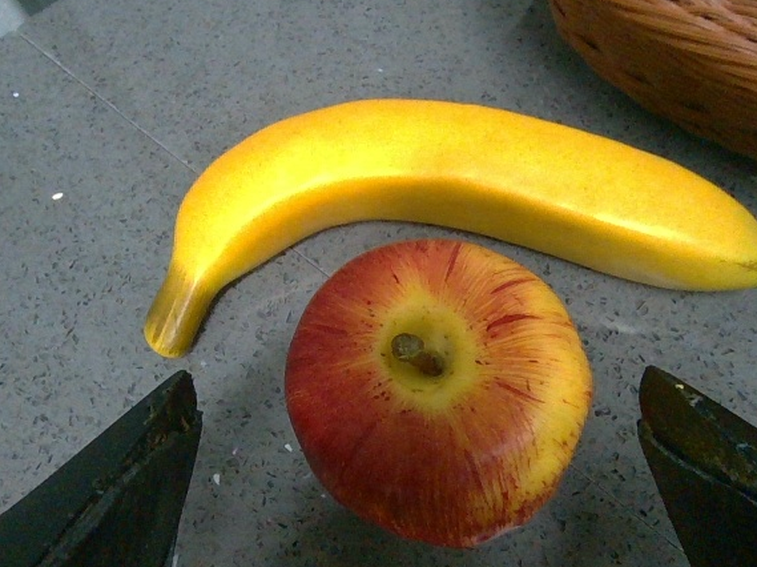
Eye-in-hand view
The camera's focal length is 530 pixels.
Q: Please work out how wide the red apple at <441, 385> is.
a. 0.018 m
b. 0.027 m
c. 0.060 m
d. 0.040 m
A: c
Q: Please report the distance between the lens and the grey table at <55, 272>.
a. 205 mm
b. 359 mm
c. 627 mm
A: a
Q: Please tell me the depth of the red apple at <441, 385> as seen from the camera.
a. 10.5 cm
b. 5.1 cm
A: a
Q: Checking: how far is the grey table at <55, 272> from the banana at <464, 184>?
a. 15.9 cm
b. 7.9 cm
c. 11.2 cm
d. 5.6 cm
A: a
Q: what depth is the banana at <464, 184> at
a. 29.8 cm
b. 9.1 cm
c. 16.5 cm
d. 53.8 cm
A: c
